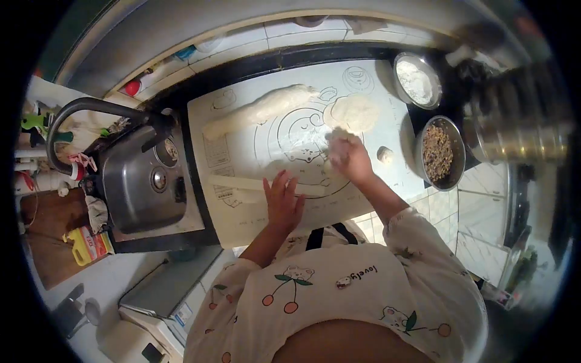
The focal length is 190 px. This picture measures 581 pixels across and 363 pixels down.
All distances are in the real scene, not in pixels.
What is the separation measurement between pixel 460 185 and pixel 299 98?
5.650 ft

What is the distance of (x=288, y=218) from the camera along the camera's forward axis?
1.290 ft

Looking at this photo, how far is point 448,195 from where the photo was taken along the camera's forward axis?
1.306 meters

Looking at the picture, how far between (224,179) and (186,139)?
0.170 m

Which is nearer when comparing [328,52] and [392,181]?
[328,52]

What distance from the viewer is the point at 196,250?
99.0cm

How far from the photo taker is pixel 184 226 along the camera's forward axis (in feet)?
1.499

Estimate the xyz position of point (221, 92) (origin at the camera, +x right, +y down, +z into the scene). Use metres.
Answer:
(-0.217, -0.241, 0.458)

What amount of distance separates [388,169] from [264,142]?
1.162ft

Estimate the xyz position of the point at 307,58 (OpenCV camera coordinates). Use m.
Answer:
(0.027, -0.327, 0.436)

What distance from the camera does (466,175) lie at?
3.821ft

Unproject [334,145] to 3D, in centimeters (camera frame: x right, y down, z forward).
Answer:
(9.0, -7.8, 45.1)

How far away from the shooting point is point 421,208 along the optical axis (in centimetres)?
130.2

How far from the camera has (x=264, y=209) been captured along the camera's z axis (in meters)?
0.480

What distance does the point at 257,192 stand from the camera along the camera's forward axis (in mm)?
470

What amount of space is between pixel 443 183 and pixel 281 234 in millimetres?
511

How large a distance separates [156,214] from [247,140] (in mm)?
491

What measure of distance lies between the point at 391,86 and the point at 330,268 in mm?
528

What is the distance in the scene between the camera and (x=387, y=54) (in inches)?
17.43
